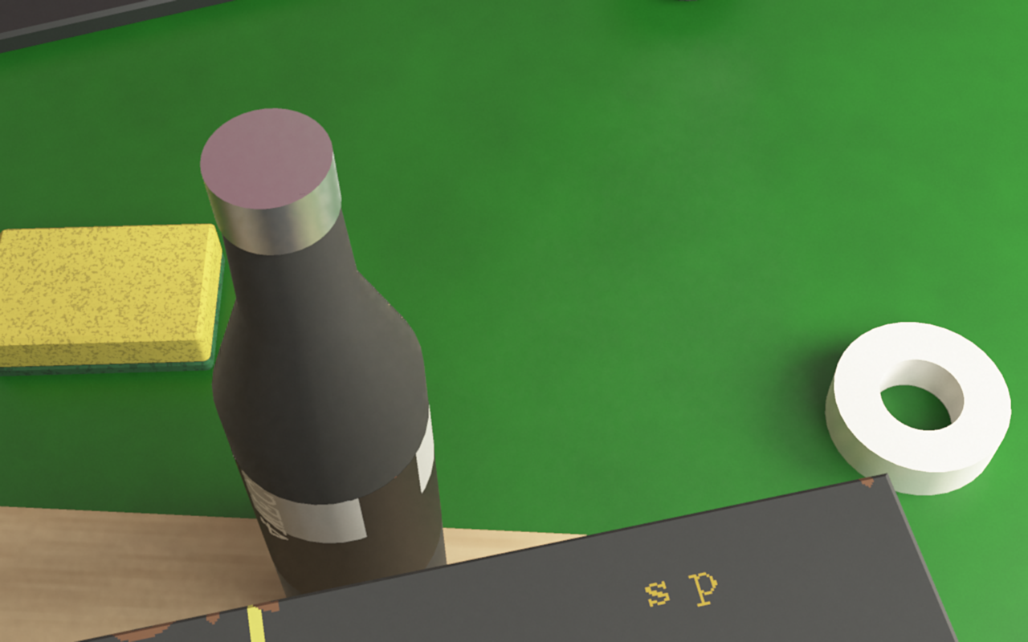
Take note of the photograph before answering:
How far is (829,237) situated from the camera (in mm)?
587

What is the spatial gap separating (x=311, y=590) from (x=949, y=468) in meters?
0.24

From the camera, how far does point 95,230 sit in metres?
0.56

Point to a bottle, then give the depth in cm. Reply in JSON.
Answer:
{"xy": [316, 368], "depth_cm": 35.1}

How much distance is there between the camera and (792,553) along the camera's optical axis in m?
0.20

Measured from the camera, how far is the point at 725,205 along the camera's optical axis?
0.60 m

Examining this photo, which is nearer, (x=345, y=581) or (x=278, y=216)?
(x=278, y=216)

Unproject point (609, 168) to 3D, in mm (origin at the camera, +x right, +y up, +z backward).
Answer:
(43, 68, -609)

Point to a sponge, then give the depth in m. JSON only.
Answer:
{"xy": [109, 299], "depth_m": 0.540}

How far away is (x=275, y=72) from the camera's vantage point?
2.111ft

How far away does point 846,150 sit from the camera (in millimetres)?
614

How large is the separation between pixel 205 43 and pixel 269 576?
280 mm

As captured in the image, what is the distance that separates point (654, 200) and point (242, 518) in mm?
224

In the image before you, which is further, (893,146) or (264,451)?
(893,146)

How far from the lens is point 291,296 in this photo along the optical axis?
0.33 m

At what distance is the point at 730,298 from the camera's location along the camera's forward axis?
1.867 ft

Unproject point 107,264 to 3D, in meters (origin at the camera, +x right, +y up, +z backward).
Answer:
(-0.164, 0.023, -0.550)

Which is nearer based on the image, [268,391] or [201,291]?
[268,391]

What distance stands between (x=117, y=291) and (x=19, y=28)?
7.06 inches
